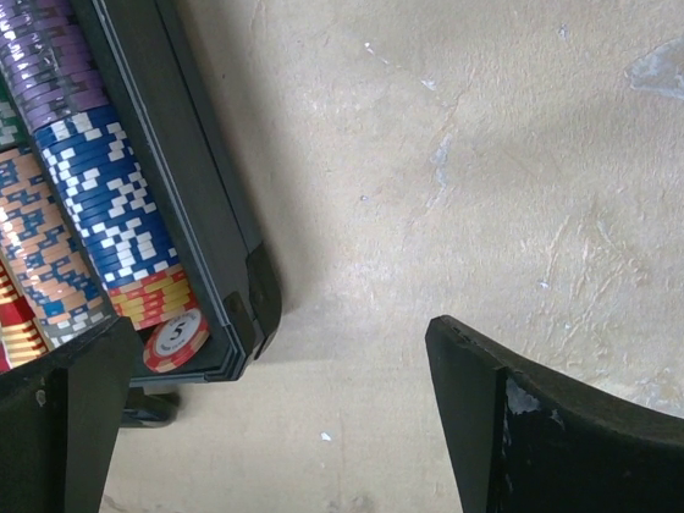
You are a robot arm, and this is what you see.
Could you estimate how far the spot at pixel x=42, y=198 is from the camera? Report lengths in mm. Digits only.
218
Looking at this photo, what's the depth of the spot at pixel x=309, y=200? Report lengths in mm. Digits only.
240
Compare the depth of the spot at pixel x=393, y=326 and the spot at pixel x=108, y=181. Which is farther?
spot at pixel x=393, y=326
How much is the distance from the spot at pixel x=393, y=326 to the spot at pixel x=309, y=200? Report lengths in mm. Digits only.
70
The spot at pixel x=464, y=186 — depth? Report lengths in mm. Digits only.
214
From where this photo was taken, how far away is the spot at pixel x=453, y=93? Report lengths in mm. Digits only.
203
